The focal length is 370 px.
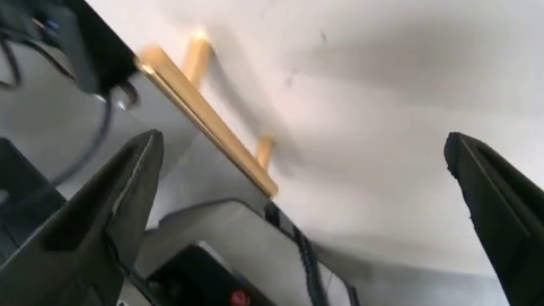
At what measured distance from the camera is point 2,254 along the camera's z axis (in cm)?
43.8

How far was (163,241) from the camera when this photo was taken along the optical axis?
645 millimetres

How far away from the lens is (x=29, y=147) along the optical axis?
67.5 centimetres

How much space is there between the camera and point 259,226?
63.4 cm

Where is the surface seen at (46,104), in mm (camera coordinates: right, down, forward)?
(-402, -87, 661)

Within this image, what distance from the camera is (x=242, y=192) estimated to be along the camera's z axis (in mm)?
887

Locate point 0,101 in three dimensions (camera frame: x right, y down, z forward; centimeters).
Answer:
(-44.1, -8.5, 60.2)

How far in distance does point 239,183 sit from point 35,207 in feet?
1.606

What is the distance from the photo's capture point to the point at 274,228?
0.630m

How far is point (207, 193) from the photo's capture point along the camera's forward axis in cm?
92.3

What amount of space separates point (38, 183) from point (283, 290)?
1.240ft

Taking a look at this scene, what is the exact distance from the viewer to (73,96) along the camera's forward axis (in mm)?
705

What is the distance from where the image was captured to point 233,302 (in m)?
0.571

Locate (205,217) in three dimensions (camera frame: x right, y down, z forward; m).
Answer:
(-0.115, 0.112, 0.649)

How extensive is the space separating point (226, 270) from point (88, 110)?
0.430m
